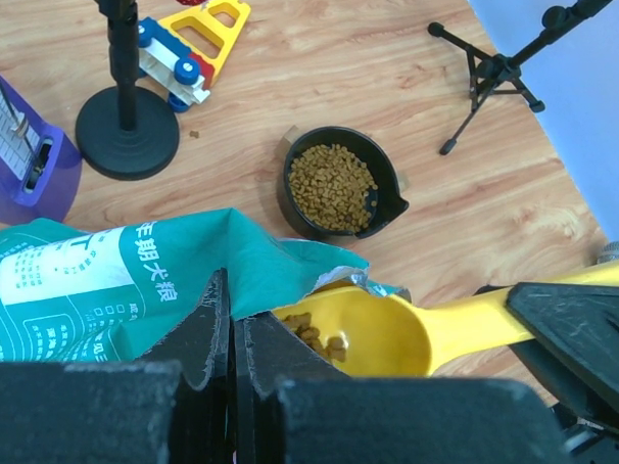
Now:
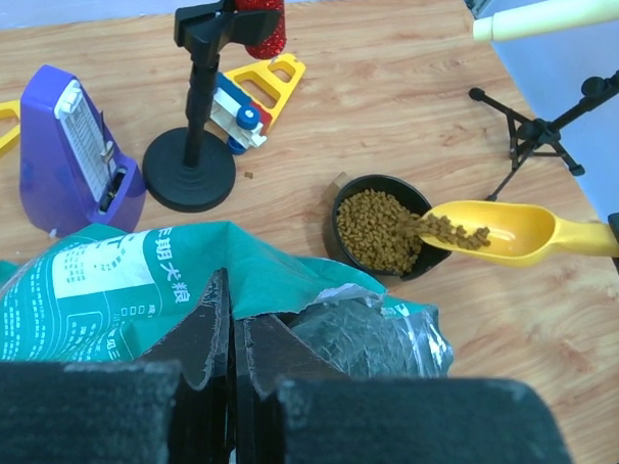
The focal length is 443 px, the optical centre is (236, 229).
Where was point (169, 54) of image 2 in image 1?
hidden
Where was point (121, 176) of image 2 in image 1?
[47, 147]
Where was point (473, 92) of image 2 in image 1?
[432, 27]
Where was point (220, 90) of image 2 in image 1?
[154, 41]
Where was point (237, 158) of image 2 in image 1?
[180, 117]
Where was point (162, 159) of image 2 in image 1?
[96, 124]
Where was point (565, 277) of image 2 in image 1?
[523, 219]
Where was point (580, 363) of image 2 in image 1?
hidden
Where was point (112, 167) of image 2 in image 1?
[34, 139]
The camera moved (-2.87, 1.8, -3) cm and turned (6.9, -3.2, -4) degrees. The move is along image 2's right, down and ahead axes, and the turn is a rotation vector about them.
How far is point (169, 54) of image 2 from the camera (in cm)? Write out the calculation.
Same point in image 1: hidden, so can't triangulate
Depth ≈ 59.2 cm
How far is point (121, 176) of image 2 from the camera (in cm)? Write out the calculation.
Same point in image 1: (47, 147)
Lens distortion: small
Without the rotation = (47, 147) rotated by (-6.9, 3.2, 4) degrees = (82, 191)
Parallax in x = 82 - 121 = -39 px
Pixels from centre = 82 - 236 = -154 px
Depth = (focal length × move right - pixels from centre × move ahead) / parallax = (443 × (-2.87) - (-154) × (-3)) / (-39) = (-1271.41 - 462) / (-39) = -1733.41 / (-39) = 44.4 cm
